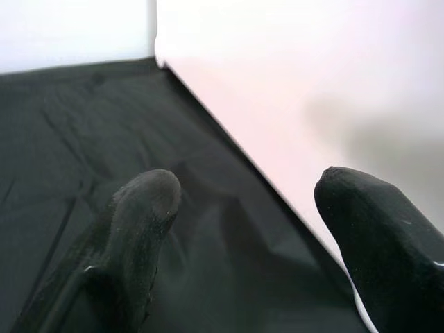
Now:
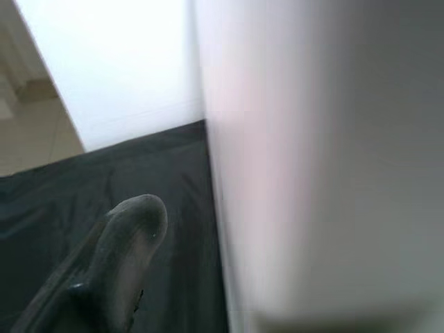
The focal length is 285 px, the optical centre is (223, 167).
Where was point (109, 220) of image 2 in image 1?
on the gripper
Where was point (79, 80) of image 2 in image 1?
out of view
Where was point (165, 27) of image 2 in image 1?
out of view
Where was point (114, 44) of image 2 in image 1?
out of view
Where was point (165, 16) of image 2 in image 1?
out of view
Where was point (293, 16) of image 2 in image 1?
out of view
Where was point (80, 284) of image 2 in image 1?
on the gripper
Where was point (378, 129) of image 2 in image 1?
out of view
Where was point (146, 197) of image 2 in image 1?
on the gripper
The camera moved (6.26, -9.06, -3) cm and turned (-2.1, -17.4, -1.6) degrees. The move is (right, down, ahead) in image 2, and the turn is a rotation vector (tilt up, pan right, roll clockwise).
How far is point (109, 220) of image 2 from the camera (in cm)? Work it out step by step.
Same point in image 1: it moves with the camera, so can't triangulate
Estimated depth ≈ 7.8 cm
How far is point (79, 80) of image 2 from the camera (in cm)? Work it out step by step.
Same point in image 1: out of view, so can't triangulate
Estimated depth ≈ 46.6 cm
